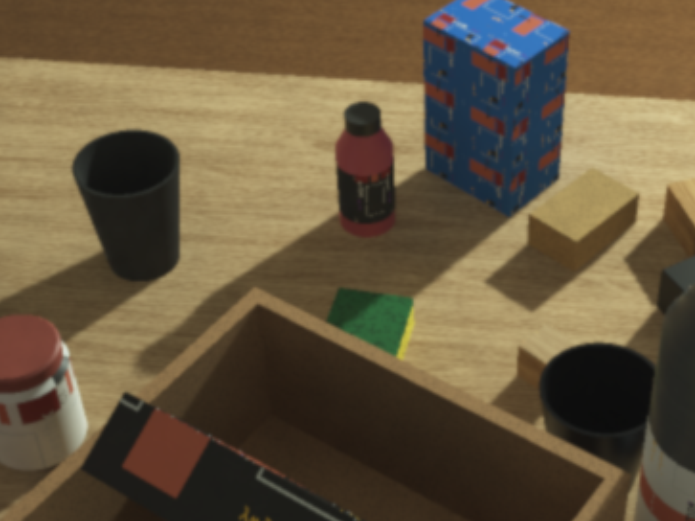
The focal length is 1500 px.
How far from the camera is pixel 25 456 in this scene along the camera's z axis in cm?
108.3

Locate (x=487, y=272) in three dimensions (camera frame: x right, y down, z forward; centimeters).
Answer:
(11.5, 1.0, 123.1)

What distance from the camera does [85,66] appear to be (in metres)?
1.465

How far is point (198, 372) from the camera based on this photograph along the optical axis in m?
1.017

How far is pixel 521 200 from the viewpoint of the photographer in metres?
1.280

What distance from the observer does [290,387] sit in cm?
108.6

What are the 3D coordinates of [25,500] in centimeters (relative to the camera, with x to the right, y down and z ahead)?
(-19.6, 14.7, 92.9)

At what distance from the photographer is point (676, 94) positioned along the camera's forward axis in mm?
2790

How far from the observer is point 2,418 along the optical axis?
105.7 centimetres

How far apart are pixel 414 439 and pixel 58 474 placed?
9.44 inches

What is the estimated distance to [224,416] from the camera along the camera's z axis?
3.510ft

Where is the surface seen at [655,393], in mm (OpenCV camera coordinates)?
(182, 79, 878)

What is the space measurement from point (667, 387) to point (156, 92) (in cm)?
71.8

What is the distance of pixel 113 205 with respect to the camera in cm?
117.1
